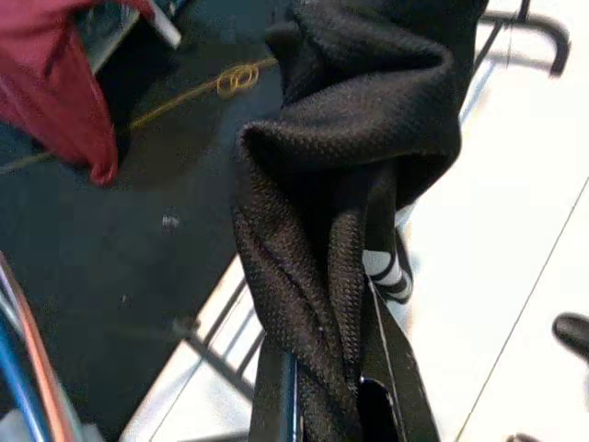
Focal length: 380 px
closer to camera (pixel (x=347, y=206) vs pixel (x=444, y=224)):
Pixel (x=347, y=206)
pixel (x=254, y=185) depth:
0.071 meters
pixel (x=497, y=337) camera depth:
0.751 meters
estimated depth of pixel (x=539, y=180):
0.843 meters
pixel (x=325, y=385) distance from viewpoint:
0.061 meters
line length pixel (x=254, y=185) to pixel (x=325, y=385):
0.037 meters
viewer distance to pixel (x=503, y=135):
0.913 meters
